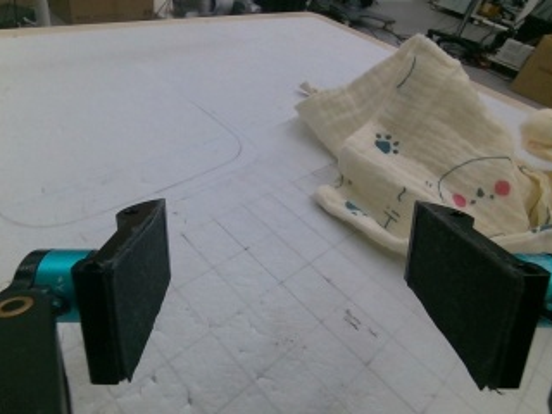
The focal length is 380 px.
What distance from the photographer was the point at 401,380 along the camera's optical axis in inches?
5.74

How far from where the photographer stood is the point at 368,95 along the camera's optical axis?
0.240 metres

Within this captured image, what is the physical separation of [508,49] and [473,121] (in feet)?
11.027

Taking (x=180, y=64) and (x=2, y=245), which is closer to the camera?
(x=2, y=245)

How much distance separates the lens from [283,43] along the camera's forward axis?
1.387ft

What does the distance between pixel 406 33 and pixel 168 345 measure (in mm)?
3687

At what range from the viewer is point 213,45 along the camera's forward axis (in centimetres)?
37.3

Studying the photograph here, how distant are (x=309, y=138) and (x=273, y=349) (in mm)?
166

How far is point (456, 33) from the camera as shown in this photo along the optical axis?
3.412 meters

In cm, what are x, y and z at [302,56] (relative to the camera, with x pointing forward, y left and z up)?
(40.5, -2.8, 16.3)

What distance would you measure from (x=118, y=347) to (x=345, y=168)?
172 mm

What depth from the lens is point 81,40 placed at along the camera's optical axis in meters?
0.318

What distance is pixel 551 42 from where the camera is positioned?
2474 millimetres

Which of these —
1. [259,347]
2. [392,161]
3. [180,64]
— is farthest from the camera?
[180,64]

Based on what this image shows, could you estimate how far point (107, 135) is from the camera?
8.72 inches

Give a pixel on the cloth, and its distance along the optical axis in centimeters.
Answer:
(420, 147), 21.9 centimeters

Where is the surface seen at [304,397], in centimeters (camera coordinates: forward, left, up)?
(13.2, -1.0, -6.7)

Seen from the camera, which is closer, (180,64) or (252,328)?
(252,328)
